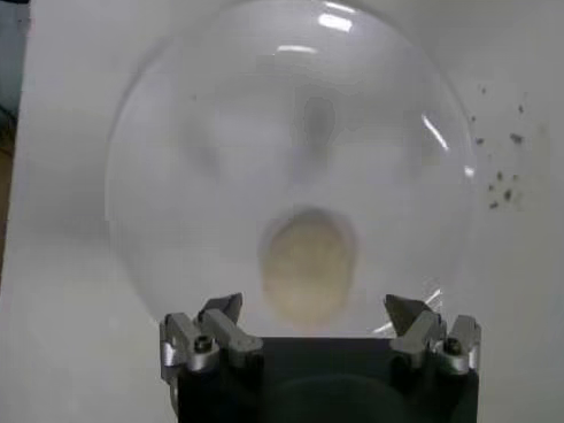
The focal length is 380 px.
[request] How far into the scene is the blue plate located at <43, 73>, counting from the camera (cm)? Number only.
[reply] No blue plate visible.
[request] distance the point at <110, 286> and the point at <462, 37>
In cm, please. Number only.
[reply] 39.0
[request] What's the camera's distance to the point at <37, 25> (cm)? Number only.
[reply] 30.7
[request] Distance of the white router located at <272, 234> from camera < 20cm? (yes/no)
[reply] No white router visible.
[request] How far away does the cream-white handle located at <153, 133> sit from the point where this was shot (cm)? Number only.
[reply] No cream-white handle visible.
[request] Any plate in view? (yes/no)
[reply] Yes.
